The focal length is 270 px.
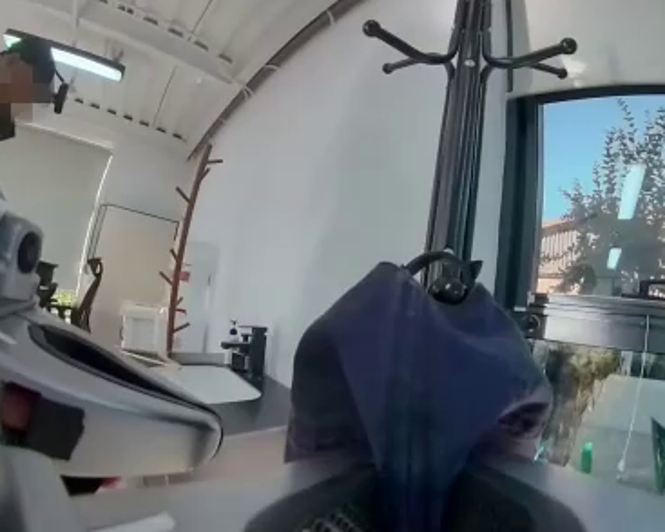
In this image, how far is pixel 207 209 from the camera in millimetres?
2153

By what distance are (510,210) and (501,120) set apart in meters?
0.302

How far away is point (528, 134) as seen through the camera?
2.227 feet

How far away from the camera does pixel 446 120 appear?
0.937ft

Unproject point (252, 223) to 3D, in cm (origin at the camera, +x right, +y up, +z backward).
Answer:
(-37.0, 19.8, -133.0)

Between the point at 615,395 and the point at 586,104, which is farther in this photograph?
the point at 586,104

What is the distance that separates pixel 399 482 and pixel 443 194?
0.841 feet

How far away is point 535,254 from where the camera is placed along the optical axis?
0.592m

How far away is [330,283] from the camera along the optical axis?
77.7cm

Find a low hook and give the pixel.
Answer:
(444, 274)

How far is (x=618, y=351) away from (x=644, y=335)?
10.3 cm

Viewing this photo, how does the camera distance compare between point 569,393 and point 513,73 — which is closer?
point 569,393

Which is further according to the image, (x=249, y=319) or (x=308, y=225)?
(x=249, y=319)

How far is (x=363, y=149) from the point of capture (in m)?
0.819

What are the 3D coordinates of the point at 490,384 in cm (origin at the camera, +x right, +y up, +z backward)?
(5.2, -4.0, -7.5)

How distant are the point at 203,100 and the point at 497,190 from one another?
3.002 metres

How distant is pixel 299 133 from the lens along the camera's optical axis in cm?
120.7

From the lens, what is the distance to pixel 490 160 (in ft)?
2.165
